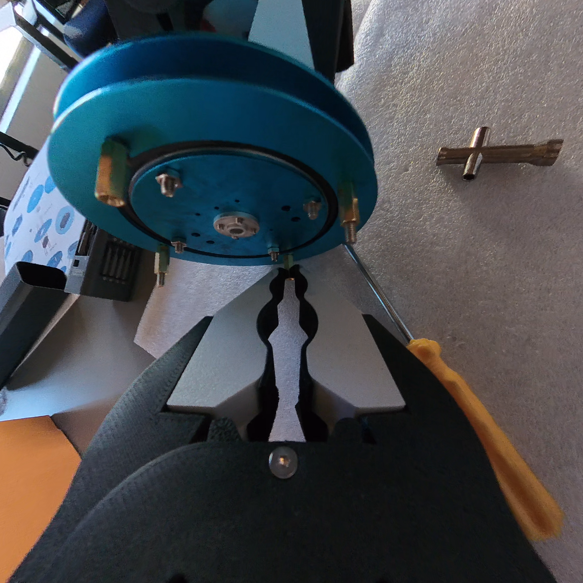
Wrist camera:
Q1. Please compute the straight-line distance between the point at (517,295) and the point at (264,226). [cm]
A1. 11.5

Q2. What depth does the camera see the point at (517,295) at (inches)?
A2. 4.2

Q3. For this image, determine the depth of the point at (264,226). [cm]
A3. 10.5

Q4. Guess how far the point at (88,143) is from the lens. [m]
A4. 0.066

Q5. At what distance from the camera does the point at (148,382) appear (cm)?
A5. 7.1

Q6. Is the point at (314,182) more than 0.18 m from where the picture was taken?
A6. no

